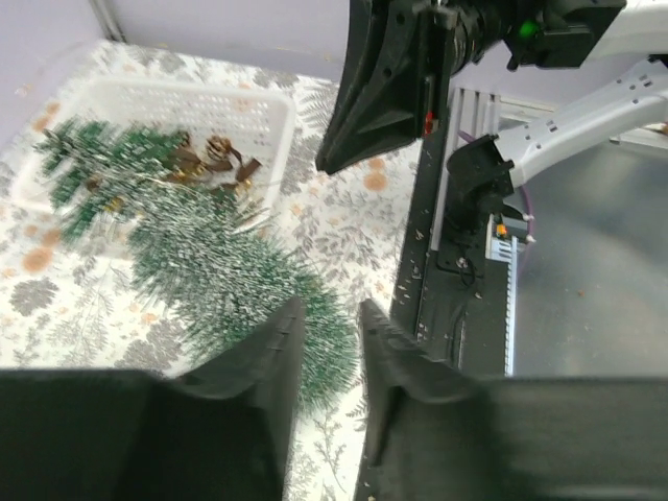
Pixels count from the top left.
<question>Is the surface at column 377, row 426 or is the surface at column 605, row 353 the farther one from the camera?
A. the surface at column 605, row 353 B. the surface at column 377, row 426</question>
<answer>A</answer>
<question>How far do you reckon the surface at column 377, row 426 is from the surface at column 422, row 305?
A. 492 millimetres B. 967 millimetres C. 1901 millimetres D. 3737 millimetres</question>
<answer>A</answer>
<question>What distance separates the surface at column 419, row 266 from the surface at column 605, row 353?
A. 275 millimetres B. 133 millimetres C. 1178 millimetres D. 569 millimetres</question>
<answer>A</answer>
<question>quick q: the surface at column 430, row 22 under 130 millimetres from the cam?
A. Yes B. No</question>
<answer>B</answer>
